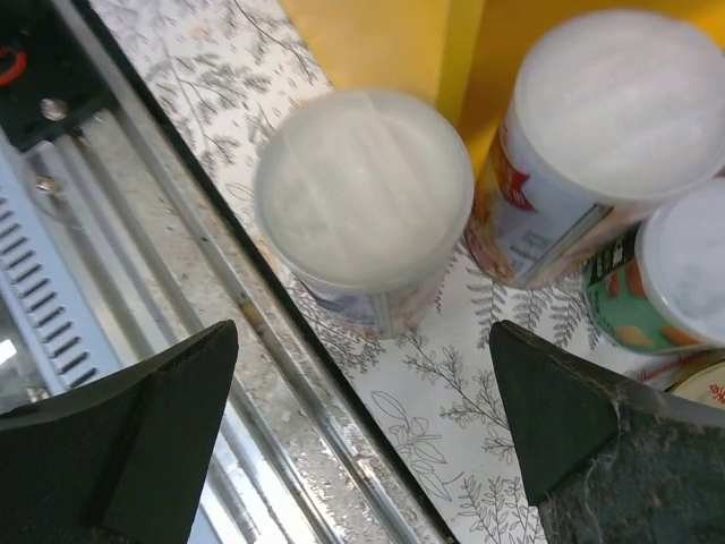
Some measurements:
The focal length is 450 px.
Operator: How far is the white-lidded can @ (x=613, y=129) from me, looking through this camera?
A: 12.8 cm
B: 7.2 cm
Robot: A
Operator: What's the left-right separation from the fingertips to the white-lidded can @ (x=613, y=129)?
A: right: 7.3 cm
B: left: 7.3 cm
Robot: A
Operator: What is the depth gap between the gripper fingertips and the lid @ (x=364, y=178), along the approach direction only?
Robot: 2.4 cm
